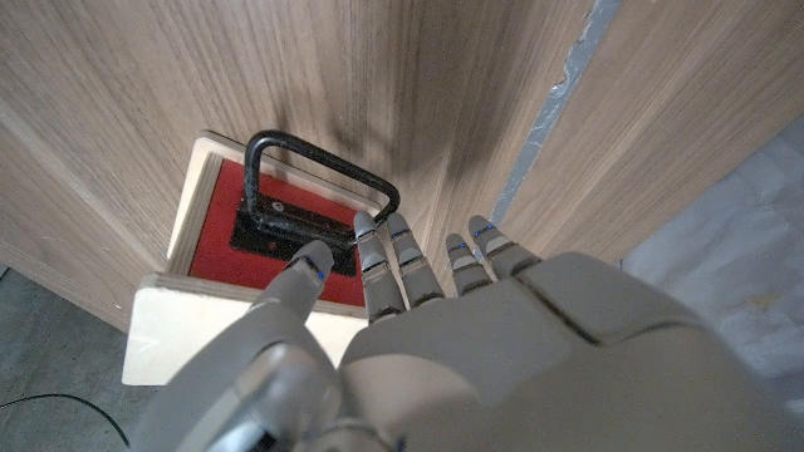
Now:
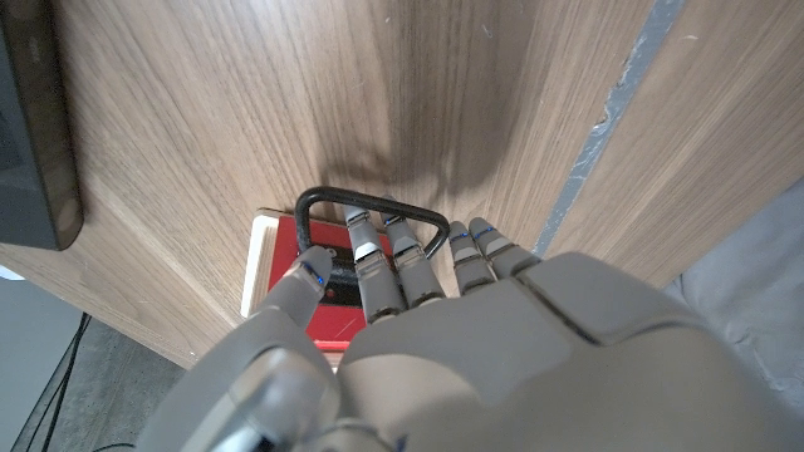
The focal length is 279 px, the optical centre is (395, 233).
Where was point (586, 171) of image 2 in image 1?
[542, 137]
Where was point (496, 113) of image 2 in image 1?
[456, 54]
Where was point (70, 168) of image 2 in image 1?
out of view
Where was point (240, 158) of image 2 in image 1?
[160, 64]
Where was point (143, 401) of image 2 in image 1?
[74, 367]
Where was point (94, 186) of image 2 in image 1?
out of view
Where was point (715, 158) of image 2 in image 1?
[660, 141]
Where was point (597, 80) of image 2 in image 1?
[558, 33]
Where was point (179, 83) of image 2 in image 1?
out of view
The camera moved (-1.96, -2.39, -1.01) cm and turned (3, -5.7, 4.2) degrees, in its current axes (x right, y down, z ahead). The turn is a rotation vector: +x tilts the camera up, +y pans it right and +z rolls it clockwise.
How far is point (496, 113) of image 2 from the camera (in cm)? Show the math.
Match in image 1: (456, 54)
Lens distortion: small, but non-square pixels can throw off triangulation
Depth: about 18.9 cm
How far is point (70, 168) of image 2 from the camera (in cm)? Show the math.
Match in image 1: out of view, so can't triangulate
Depth: about 16.4 cm
